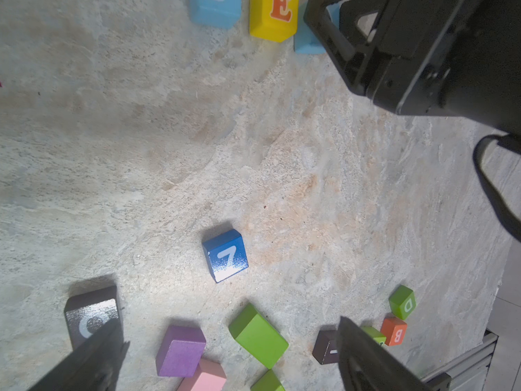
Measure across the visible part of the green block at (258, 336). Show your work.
Actual span ~ 2.8 cm
Edge pixels: (246, 349), (270, 325)
Apparent span = sqrt((270 - 246)**2 + (349 - 325)**2) = 34 px
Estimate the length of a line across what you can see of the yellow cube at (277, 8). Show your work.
Actual span ~ 3.2 cm
Edge pixels: (250, 7), (297, 9)
Apparent span = sqrt((297 - 250)**2 + (9 - 7)**2) = 47 px
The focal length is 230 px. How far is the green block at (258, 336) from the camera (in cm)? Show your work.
Depth = focal length * actual span / apparent span = 230 * 2.8 / 34 = 18.9 cm
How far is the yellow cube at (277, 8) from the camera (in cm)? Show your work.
Depth = focal length * actual span / apparent span = 230 * 3.2 / 47 = 15.7 cm
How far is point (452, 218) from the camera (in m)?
0.339
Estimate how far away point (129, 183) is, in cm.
15.2
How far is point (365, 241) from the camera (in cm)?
26.6
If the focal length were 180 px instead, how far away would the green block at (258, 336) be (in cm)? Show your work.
Depth = focal length * actual span / apparent span = 180 * 2.8 / 34 = 14.8 cm
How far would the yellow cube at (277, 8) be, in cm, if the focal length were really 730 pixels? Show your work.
Depth = focal length * actual span / apparent span = 730 * 3.2 / 47 = 49.7 cm
